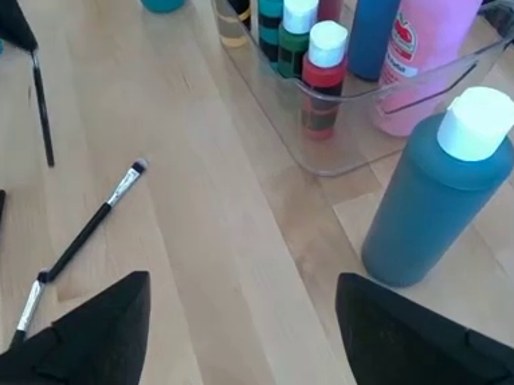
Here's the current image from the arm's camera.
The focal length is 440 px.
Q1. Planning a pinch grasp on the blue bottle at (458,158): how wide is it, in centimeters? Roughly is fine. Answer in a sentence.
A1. Side to side, the width of the blue bottle at (458,158) is about 5 centimeters.

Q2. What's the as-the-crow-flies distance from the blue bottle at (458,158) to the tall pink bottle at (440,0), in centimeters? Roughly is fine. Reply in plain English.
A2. Straight-line distance, the blue bottle at (458,158) to the tall pink bottle at (440,0): 13 centimeters.

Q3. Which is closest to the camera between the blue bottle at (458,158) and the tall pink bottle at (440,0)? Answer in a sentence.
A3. Checking the blue bottle at (458,158) against the tall pink bottle at (440,0), the one with less depth is the blue bottle.

